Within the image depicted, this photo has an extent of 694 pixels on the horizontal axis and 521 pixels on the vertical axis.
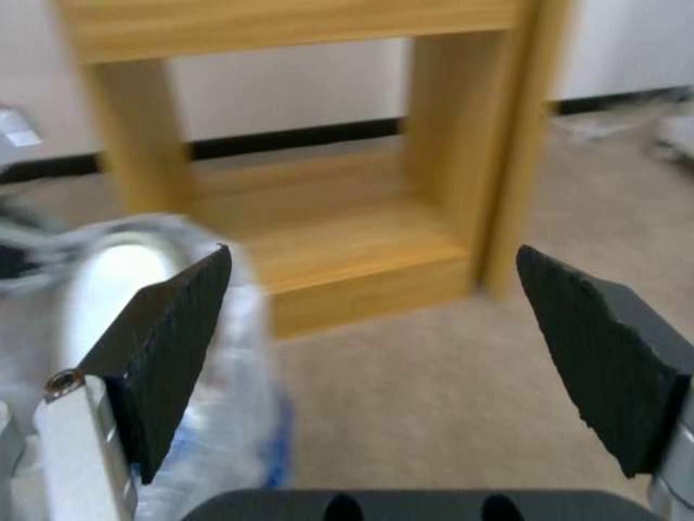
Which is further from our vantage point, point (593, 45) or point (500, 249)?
point (593, 45)

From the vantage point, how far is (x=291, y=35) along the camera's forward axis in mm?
427

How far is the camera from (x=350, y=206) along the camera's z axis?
31.07 inches

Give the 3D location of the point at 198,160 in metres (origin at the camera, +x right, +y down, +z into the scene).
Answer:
(-0.454, -0.233, 1.073)

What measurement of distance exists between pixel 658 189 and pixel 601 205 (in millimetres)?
202

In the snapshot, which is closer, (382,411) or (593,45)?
(382,411)

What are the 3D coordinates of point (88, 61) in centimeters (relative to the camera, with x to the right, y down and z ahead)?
(-28.0, -16.4, 37.9)

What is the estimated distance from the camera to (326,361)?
0.64 m

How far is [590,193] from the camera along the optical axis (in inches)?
38.04

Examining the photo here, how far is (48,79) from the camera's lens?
894 millimetres

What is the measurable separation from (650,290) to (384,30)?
0.68 metres

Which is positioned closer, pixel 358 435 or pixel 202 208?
pixel 358 435

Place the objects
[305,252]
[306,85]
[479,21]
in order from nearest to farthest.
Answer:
[479,21] < [305,252] < [306,85]

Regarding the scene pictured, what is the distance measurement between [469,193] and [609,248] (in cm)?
43.9

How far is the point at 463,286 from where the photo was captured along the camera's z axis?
71.0cm

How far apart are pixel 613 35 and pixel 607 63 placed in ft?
0.25

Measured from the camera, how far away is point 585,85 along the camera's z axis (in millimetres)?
1370

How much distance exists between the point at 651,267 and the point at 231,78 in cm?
110.5

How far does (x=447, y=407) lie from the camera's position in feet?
1.86

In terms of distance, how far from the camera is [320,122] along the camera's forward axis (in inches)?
45.01

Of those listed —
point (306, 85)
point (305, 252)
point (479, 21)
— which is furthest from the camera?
point (306, 85)

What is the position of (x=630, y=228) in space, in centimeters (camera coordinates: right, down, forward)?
(69.8, -6.3, 85.6)

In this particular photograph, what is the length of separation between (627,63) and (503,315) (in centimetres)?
125.3
